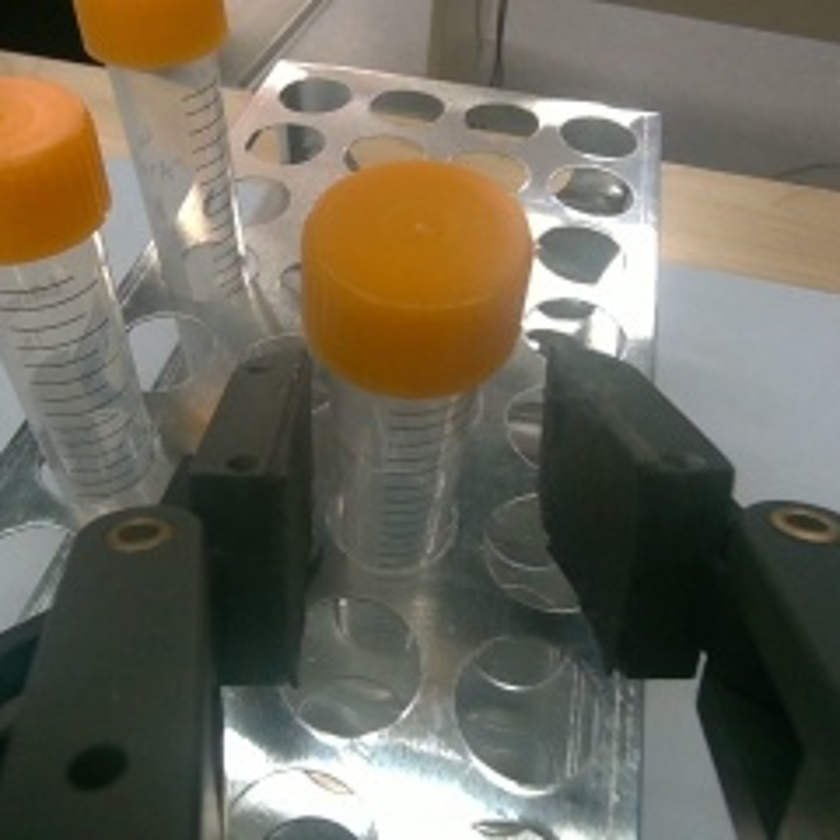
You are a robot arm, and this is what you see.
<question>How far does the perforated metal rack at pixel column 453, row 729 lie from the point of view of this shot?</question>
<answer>The perforated metal rack at pixel column 453, row 729 sits about 94 mm away.</answer>
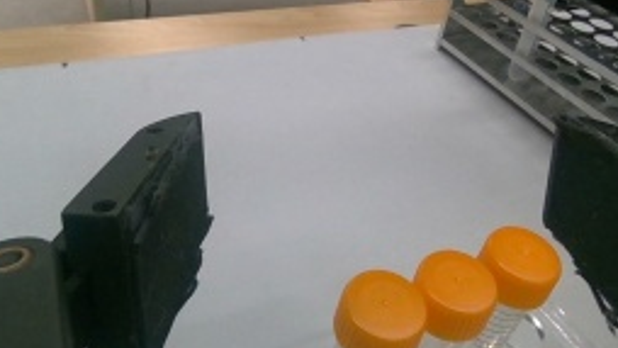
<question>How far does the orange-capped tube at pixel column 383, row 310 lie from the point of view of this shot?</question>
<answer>The orange-capped tube at pixel column 383, row 310 sits about 121 mm away.</answer>
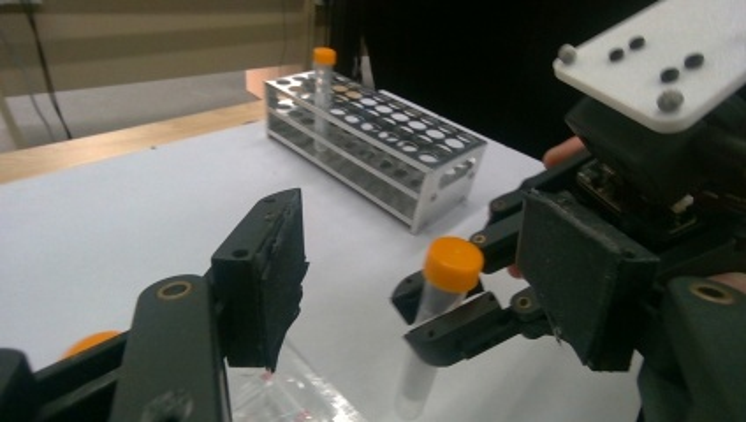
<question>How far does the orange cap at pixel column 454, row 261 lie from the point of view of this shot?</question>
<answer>The orange cap at pixel column 454, row 261 sits about 142 mm away.</answer>
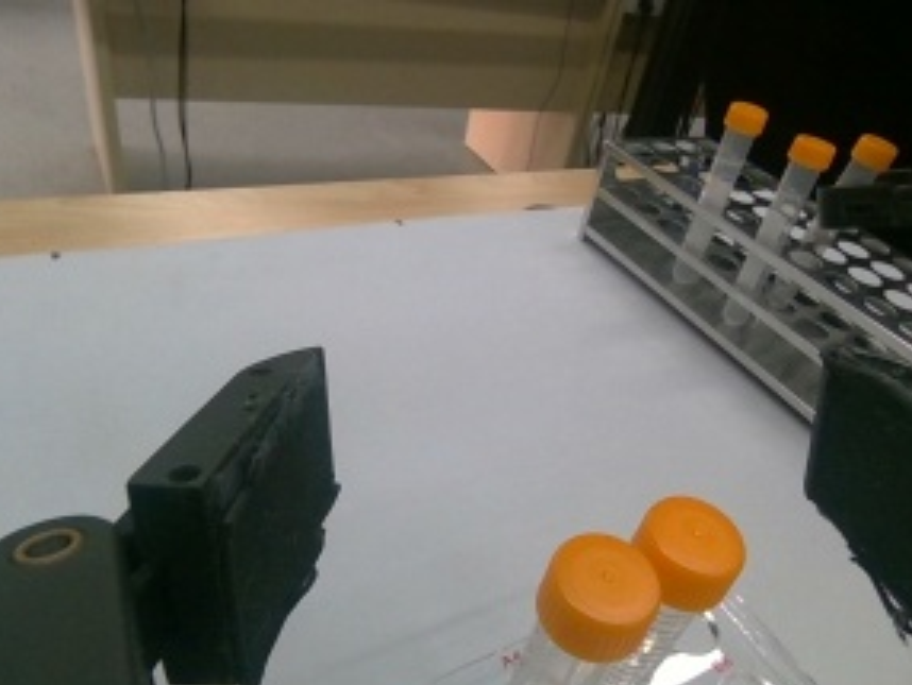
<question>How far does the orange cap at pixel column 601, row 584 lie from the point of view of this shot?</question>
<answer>The orange cap at pixel column 601, row 584 sits about 122 mm away.</answer>
